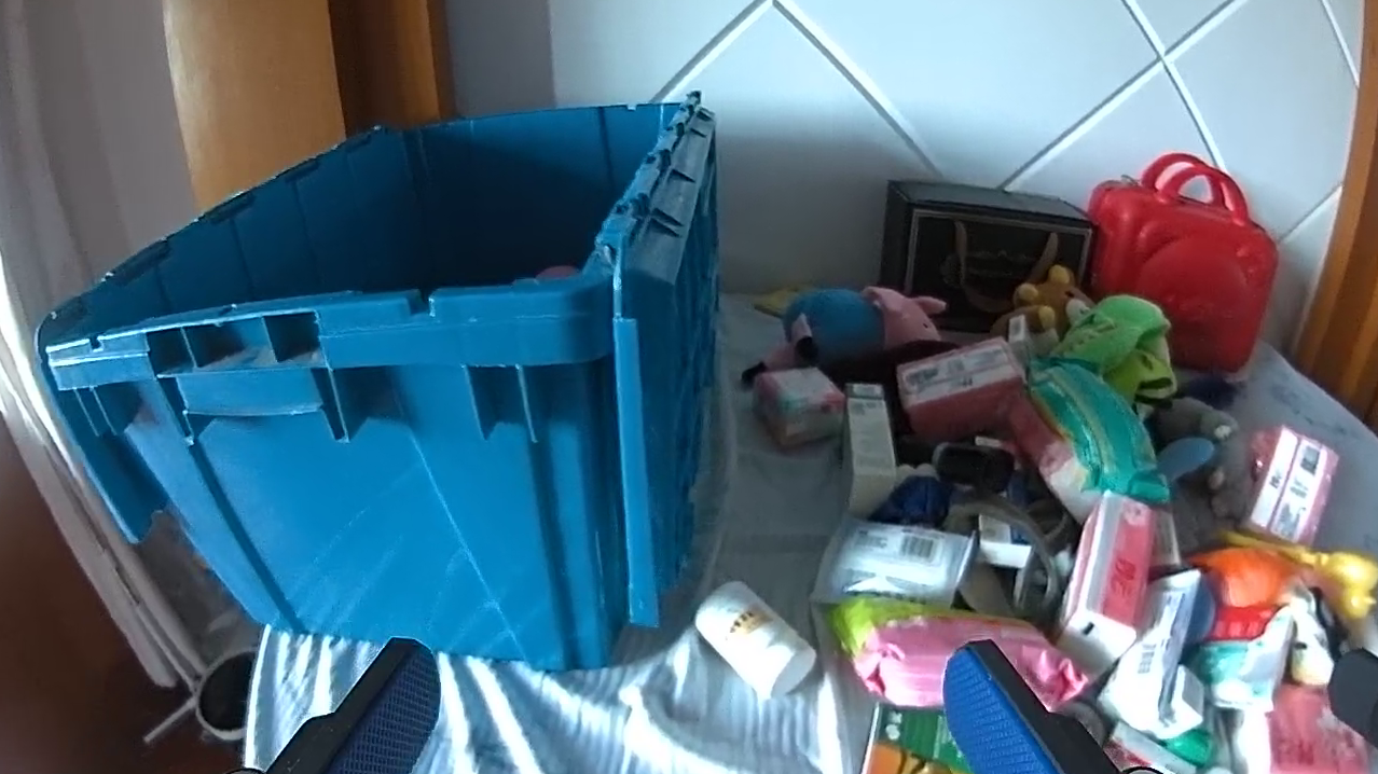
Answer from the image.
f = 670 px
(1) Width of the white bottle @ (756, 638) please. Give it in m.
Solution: Approx. 0.047 metres.
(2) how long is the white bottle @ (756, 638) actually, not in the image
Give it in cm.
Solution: Approx. 8.6 centimetres.
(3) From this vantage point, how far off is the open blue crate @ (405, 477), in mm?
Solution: Approx. 325 millimetres.
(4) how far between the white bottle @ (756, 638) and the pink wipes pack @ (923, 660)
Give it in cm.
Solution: Approx. 11.1 centimetres.
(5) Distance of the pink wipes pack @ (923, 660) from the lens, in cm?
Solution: Approx. 35.9 centimetres.
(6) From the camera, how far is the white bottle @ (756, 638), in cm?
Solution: Approx. 41.8 centimetres.
